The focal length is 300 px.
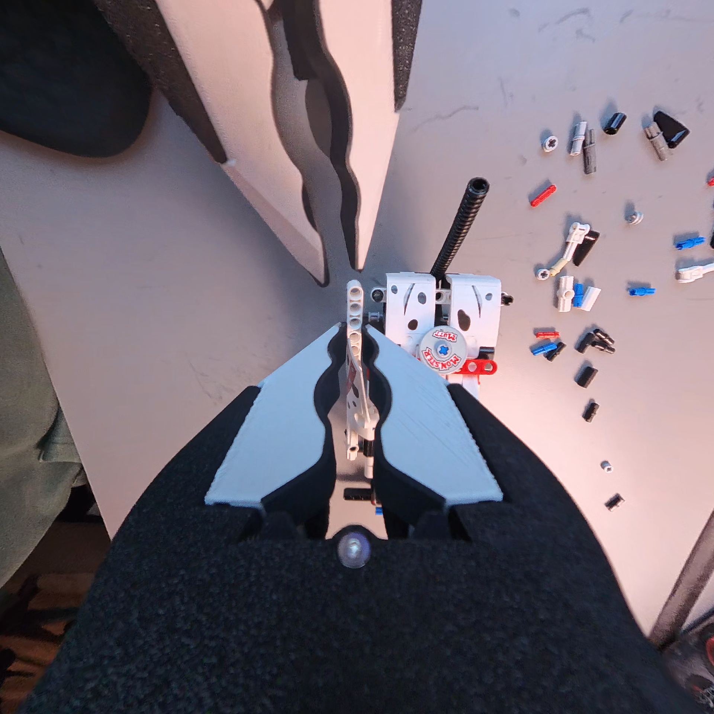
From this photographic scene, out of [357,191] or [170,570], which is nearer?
[170,570]

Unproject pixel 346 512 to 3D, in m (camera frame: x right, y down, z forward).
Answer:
(-0.011, 0.150, 0.288)

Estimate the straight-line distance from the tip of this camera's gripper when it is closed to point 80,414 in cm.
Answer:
26.6

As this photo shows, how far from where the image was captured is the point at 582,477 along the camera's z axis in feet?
0.878

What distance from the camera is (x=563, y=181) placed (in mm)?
191

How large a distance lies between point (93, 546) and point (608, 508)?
0.596 metres

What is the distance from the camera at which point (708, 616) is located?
0.325m

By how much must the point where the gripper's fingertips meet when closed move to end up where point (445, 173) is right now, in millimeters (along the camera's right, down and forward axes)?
(56, -103, 38)

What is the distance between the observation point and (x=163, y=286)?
219 mm

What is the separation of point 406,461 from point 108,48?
0.254 m

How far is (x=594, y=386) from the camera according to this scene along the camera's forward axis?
23.8cm

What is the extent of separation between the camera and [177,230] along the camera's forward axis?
8.09 inches

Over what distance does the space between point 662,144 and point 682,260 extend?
0.253ft

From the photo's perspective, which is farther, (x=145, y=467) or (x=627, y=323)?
(x=145, y=467)

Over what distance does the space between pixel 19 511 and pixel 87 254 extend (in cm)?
21.7

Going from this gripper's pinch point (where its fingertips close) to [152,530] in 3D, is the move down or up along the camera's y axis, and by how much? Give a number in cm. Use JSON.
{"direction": "down", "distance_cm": 4.8}

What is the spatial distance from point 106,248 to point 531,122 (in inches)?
11.44

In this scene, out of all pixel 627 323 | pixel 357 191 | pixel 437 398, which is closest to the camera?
pixel 437 398

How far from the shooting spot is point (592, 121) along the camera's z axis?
179 mm

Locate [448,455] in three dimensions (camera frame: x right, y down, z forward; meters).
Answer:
(0.022, 0.024, 0.073)

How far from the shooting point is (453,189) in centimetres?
19.4

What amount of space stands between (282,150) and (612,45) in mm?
208

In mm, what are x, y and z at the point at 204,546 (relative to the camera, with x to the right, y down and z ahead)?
(-28, 35, 56)

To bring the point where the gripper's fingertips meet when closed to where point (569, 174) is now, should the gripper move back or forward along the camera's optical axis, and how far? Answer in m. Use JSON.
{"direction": "forward", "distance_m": 0.036}

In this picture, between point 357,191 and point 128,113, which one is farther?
point 128,113

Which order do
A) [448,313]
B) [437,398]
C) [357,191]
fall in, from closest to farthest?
[437,398] → [357,191] → [448,313]

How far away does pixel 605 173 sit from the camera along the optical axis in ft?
0.617
